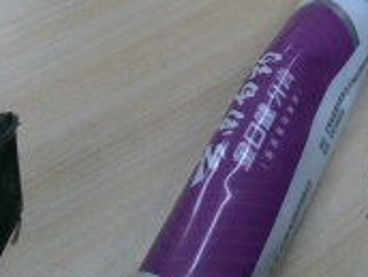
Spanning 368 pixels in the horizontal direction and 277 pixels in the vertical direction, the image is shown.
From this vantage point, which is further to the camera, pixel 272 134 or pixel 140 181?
pixel 140 181

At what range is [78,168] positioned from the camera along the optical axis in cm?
15.4

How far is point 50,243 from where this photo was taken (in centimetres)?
14.0

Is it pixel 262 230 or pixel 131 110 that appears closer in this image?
pixel 262 230

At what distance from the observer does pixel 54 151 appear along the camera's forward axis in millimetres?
158

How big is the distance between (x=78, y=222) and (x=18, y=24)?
0.097 meters

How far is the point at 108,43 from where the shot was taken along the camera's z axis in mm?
186

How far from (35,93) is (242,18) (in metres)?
0.091

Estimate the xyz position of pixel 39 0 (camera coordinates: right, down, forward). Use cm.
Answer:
(-6.5, -6.1, 20.1)

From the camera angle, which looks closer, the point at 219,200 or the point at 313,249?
the point at 219,200

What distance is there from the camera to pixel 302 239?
14.2 cm

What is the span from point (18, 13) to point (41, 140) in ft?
0.229

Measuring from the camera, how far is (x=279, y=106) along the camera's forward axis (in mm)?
133

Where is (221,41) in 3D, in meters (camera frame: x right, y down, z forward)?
(0.015, -0.039, 0.187)

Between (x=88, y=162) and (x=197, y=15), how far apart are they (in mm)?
81

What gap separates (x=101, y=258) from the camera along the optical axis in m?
0.138

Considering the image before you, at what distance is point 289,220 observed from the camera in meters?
0.127
